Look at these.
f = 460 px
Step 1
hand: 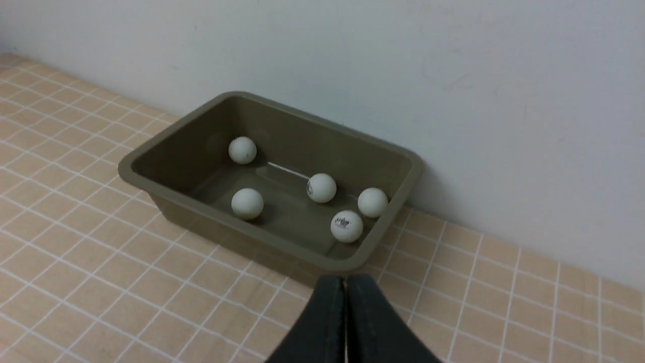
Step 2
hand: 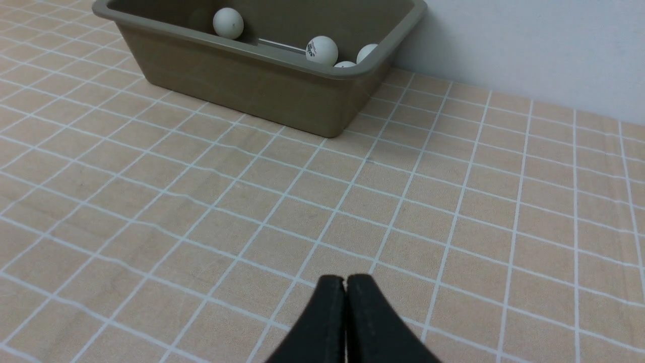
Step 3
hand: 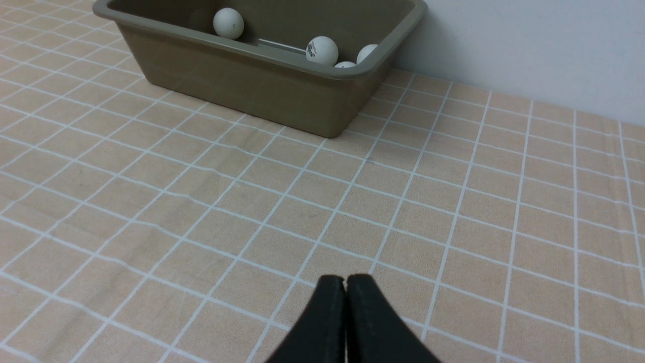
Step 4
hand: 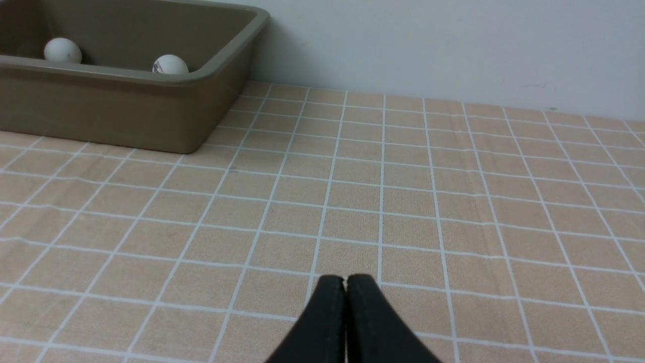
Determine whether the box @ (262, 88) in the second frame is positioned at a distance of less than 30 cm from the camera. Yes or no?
no
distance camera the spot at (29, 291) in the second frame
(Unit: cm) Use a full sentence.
The spot at (29, 291) in the second frame appears at a camera distance of 31.3 cm.
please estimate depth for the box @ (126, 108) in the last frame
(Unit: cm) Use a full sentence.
The distance from the camera to the box @ (126, 108) in the last frame is 40.2 cm.
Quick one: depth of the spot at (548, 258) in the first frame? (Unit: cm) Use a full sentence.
In camera coordinates, the spot at (548, 258) in the first frame has a depth of 58.2 cm.
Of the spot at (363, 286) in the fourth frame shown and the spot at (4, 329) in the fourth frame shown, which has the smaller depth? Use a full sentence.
Between the spot at (363, 286) in the fourth frame shown and the spot at (4, 329) in the fourth frame shown, the one that comes first in depth is the spot at (363, 286) in the fourth frame shown.
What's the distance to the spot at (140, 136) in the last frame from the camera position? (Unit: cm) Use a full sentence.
The estimated depth of the spot at (140, 136) in the last frame from the camera is 42.8 cm.
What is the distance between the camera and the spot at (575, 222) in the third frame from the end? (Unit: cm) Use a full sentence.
The camera is separated from the spot at (575, 222) in the third frame from the end by 39.4 cm.
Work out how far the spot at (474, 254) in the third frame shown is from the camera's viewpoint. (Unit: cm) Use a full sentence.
Relative to the camera, the spot at (474, 254) in the third frame shown sits at a depth of 36.0 cm.
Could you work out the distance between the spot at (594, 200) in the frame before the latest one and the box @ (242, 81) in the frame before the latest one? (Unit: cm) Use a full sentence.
A straight line from the spot at (594, 200) in the frame before the latest one to the box @ (242, 81) in the frame before the latest one would be 34.9 cm long.
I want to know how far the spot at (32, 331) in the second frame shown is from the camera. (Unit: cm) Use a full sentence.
The estimated depth of the spot at (32, 331) in the second frame shown from the camera is 29.1 cm.
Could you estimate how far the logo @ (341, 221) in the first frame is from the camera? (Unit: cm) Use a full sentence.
The scene depth at the logo @ (341, 221) in the first frame is 55.0 cm.
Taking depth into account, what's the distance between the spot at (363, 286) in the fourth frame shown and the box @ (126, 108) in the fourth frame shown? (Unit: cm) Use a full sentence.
Measured point to point, the spot at (363, 286) in the fourth frame shown and the box @ (126, 108) in the fourth frame shown are 36.2 cm apart.
